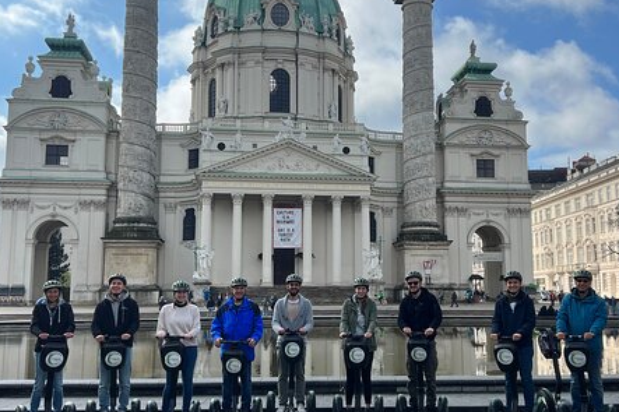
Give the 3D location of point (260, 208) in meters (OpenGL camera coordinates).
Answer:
(-3.55, -0.20, -47.76)

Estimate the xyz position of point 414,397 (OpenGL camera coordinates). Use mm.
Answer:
(1412, -2573, -8665)

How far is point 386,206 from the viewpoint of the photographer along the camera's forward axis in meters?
51.2

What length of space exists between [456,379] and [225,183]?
35139 millimetres

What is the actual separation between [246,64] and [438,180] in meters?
19.1

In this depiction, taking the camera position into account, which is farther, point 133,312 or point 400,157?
point 400,157

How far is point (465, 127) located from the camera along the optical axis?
51.0 m

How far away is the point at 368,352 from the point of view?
28.4ft

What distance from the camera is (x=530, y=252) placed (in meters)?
50.2

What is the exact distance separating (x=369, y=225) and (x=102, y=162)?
65.9 feet

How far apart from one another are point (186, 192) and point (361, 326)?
41.8 meters

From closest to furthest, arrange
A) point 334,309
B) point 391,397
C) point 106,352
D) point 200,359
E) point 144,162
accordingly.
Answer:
point 106,352
point 391,397
point 200,359
point 334,309
point 144,162

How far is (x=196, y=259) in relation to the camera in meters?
43.6

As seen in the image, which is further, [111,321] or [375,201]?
[375,201]

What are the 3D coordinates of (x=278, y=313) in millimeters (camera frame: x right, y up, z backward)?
(-416, -1476, -8954)

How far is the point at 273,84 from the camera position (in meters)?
56.1

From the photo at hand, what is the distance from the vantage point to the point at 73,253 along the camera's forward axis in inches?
1840

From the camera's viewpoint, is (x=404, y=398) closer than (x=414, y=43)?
Yes

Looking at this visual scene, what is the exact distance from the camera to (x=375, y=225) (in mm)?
51011

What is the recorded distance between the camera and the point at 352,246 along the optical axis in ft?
157

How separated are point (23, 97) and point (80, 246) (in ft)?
38.4

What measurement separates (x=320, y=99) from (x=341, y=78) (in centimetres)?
409

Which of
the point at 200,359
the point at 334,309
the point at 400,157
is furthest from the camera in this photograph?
the point at 400,157
